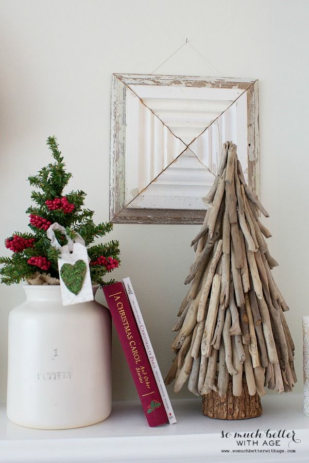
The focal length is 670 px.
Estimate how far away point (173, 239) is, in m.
1.14
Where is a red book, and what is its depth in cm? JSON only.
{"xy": [135, 353], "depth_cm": 95.0}
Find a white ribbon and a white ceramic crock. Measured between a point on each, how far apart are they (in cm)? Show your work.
White ribbon: at (64, 232), depth ≈ 95.2 cm
White ceramic crock: at (58, 361), depth ≈ 91.0 cm
Gap across the image ≈ 17.5 cm
Depth gap = 95.2 − 91.0 = 4.2 cm
Total distance = √(gap across the image² + depth gap²) = √(17.5² + 4.2²) = 18.0 cm
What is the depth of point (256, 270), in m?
0.96
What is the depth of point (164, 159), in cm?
114.0
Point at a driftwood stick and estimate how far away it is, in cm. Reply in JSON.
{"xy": [211, 317], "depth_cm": 94.6}
